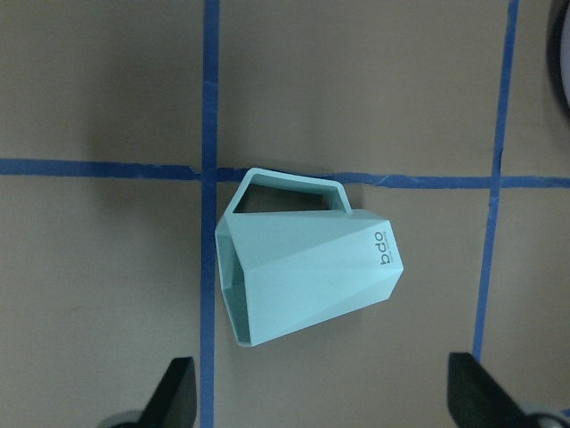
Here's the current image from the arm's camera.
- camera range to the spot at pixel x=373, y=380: 35 centimeters.
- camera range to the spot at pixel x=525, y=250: 38 centimeters.
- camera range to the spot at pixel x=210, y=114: 28 centimeters.
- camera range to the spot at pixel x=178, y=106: 27 centimeters.
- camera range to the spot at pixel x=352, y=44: 30 centimeters.
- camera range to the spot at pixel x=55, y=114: 25 centimeters.
